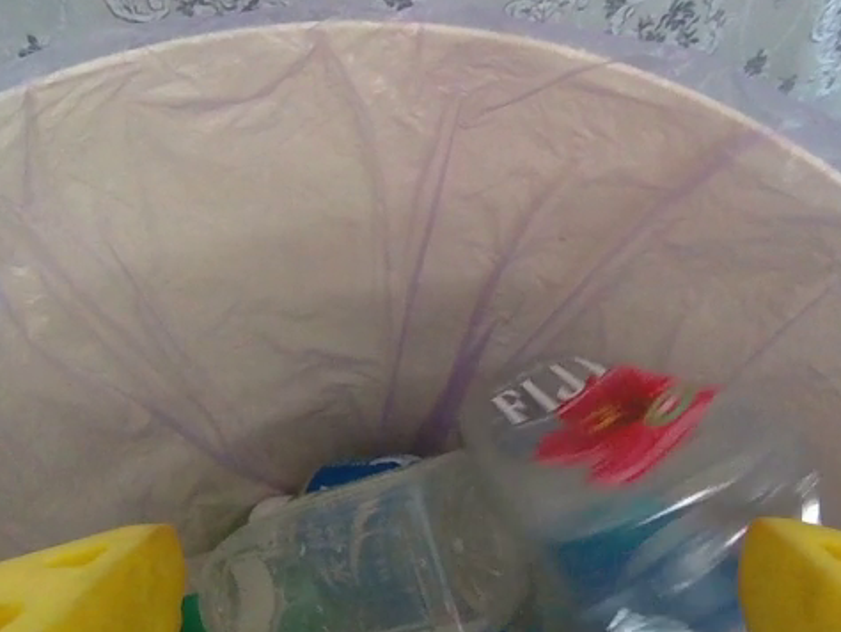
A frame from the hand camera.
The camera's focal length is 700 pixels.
Operator: How far does the bin near x=405, y=228 lie from the point of view of this shot?
Robot: ~9.2 inches
Operator: side-to-side offset of the bin near x=405, y=228 from fingertips
Robot: Left 0.7 inches
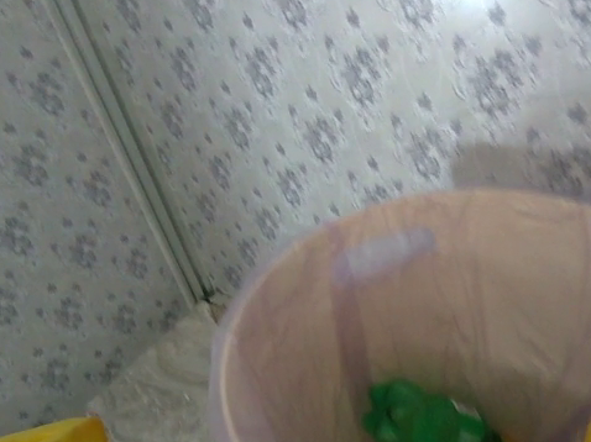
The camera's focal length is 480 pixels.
Operator: How far does the crumpled green bottle lie from the point of view of this shot?
Robot: ~16.8 inches
Operator: side-to-side offset of the crumpled green bottle from fingertips
Robot: Right 2.8 inches
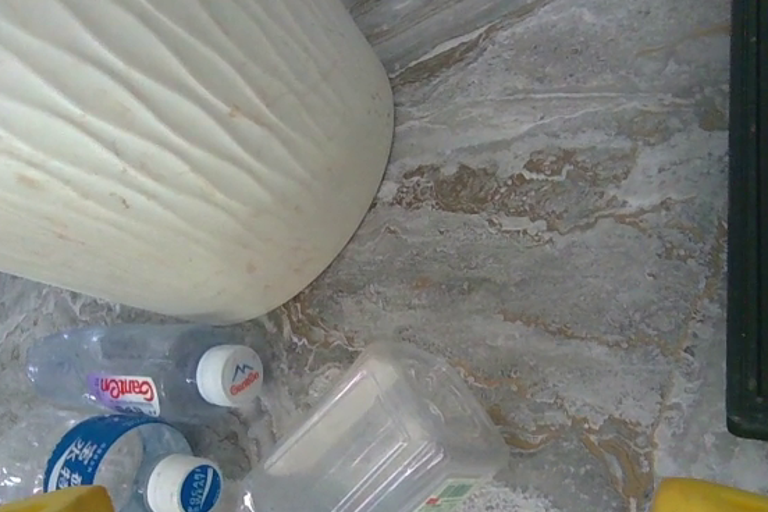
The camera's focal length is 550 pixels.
Operator: How far does the flat checkerboard near x=765, y=246 lie from the point of view of this shot?
Robot: ~6.4 inches
Operator: side-to-side offset of the flat checkerboard near x=765, y=246 from fingertips
Robot: Right 4.6 inches
